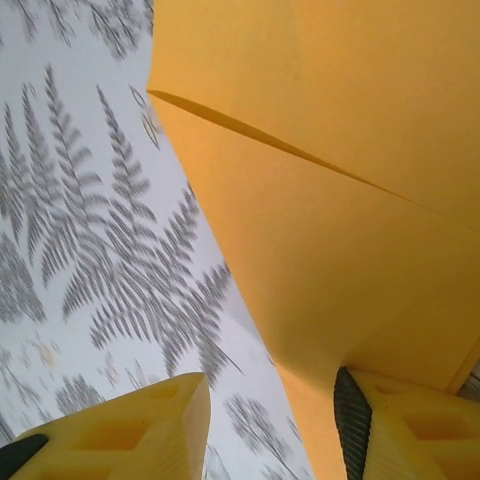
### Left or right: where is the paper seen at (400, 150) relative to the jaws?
Right

